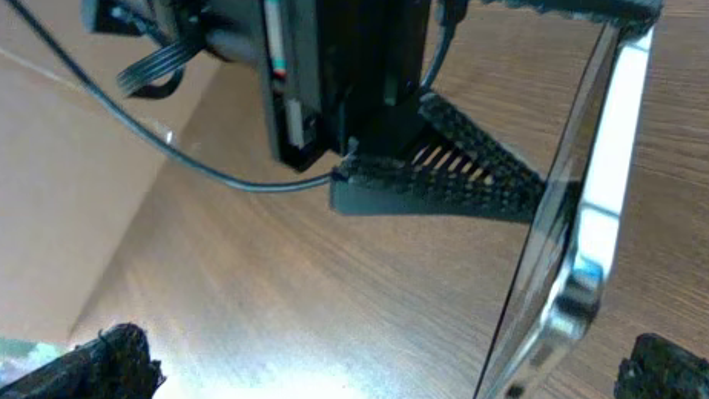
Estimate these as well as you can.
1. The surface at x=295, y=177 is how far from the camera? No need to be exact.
56 cm.
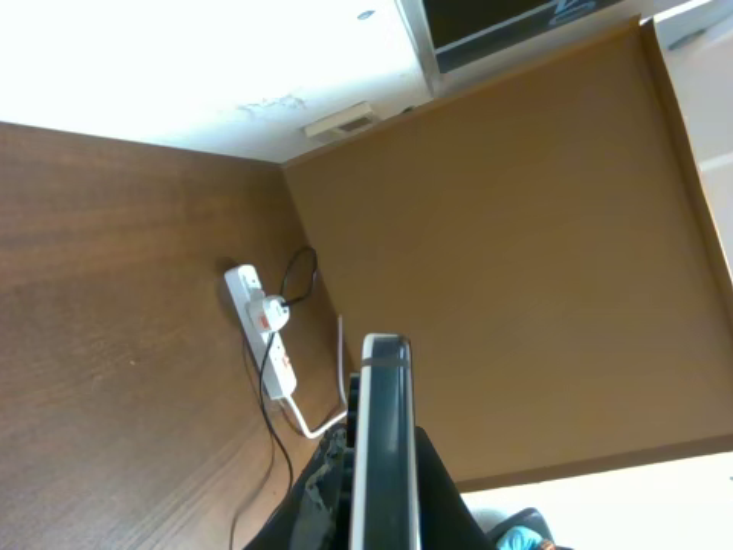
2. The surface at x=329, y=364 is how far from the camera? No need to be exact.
102 cm.
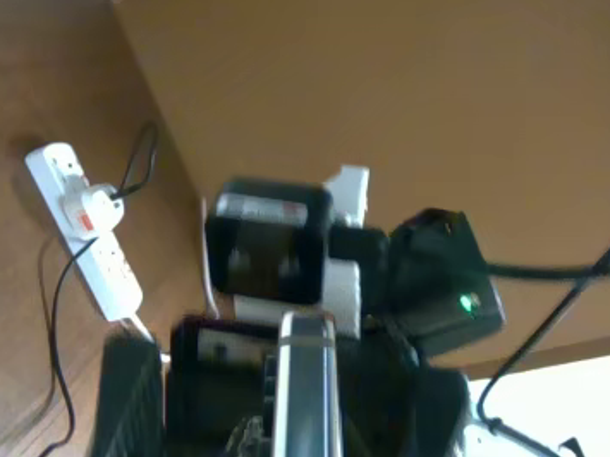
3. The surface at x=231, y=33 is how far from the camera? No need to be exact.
92 cm.
